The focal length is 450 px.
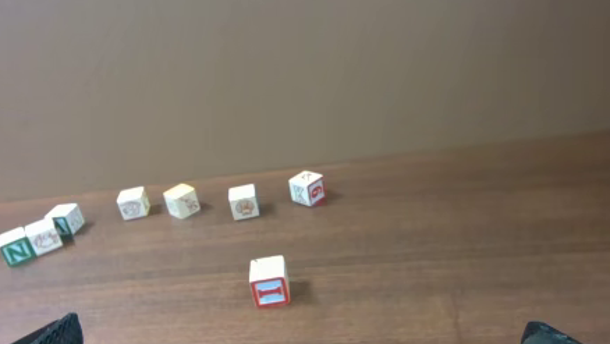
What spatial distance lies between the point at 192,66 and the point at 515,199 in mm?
414

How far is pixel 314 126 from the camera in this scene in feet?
1.986

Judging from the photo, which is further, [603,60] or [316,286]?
[603,60]

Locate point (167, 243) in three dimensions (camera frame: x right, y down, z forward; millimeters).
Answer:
(-153, 80, 502)

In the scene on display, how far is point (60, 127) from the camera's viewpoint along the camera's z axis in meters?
0.630

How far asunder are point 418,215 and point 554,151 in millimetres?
216

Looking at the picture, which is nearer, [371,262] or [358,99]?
[371,262]

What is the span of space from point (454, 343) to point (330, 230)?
0.186 metres

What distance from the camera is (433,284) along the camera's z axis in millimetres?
374

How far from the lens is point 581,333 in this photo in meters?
0.307

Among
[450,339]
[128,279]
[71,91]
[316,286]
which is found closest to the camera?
[450,339]

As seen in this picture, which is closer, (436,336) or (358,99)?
(436,336)

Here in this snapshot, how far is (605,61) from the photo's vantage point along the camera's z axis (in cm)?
54.5

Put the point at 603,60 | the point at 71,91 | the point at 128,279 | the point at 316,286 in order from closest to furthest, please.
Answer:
the point at 316,286 → the point at 128,279 → the point at 603,60 → the point at 71,91

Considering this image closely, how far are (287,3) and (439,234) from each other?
31.9 cm

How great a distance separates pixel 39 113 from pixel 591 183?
694 millimetres

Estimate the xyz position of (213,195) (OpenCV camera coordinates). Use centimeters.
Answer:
(-11.9, 3.1, 59.1)

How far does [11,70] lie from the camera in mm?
598

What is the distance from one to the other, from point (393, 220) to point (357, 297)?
4.77 inches

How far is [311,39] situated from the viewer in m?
0.557

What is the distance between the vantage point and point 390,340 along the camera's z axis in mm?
327

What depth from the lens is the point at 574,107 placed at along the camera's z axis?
572 millimetres

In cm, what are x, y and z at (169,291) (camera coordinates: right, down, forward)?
(-12.8, 11.3, 42.2)
